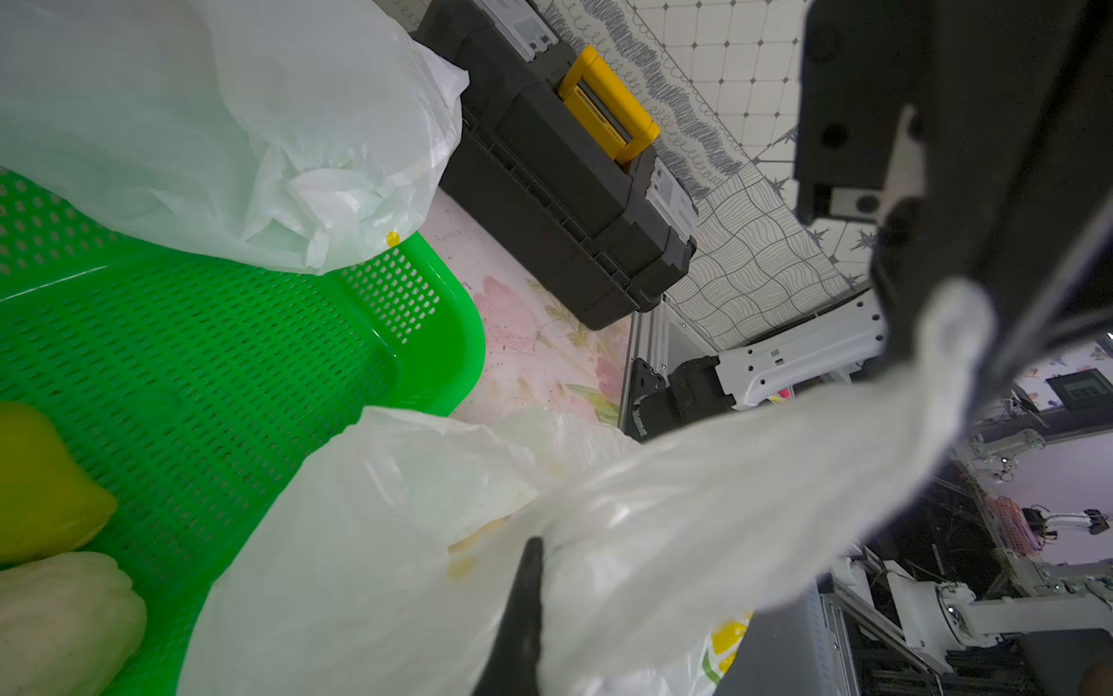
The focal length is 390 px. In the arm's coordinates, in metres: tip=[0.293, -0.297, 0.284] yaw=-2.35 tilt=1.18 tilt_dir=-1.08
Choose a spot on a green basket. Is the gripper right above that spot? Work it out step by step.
Green basket: at (195, 368)
Spot straight below the gripper: (325, 606)
Gap right in the image ≈ -0.126 m
Gap up in the image ≈ 0.131 m
Image right, in the arm's axes = (cos(yaw), sin(yaw)) = (cos(-2.35), sin(-2.35)) = (-0.703, -0.711)
Image up, in the arm's axes = (-sin(yaw), cos(yaw)) = (0.711, -0.703)
Move = gap right × image right + gap up × image up = -0.126 × (-0.703, -0.711) + 0.131 × (0.711, -0.703) = (0.182, -0.003) m
New position = tip + move = (0.293, -0.297) + (0.182, -0.003) = (0.475, -0.300) m
Length of the move = √(0.182² + (-0.003)²) = 0.182 m
Lined up (within 0.02 m)? 0.182 ≥ 0.02, so no
